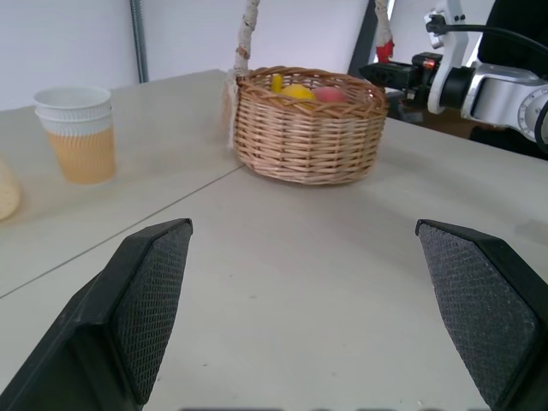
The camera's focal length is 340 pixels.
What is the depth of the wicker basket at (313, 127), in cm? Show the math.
True span ≈ 18.1 cm
Edge pixels: (236, 118), (380, 135)
Span in the image = √((380 − 236)² + (135 − 118)²) = 145 px
Depth = focal length × true span ÷ span in the image = 340 × 18.1 ÷ 145 = 42.4 cm
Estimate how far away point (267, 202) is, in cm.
40.2
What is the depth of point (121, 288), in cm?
6.3
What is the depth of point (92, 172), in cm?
38.6
